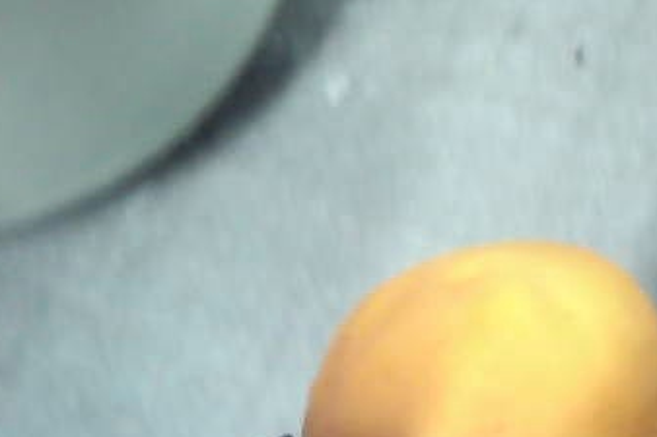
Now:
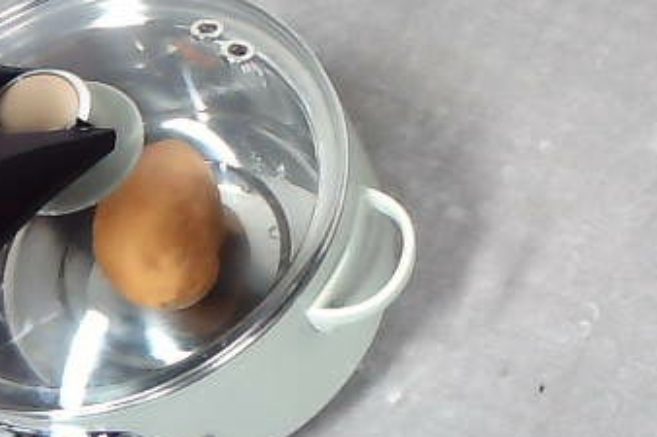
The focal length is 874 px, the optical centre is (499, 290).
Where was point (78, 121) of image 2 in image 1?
out of view
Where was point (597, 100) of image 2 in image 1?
out of view
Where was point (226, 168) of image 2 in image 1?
out of view
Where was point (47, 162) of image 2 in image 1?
out of view
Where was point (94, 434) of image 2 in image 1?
out of view
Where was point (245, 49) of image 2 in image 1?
out of view
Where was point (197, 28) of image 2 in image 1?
out of view
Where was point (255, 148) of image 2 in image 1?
out of view
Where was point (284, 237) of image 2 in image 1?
out of view
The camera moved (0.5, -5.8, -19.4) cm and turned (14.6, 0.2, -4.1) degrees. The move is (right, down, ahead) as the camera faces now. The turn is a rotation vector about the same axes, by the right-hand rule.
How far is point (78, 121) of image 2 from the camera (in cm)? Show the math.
In image 1: out of view, so can't triangulate
Depth by eye ≈ 37.1 cm
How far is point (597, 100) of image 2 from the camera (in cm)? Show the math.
In image 1: out of view, so can't triangulate
Depth by eye ≈ 58.5 cm
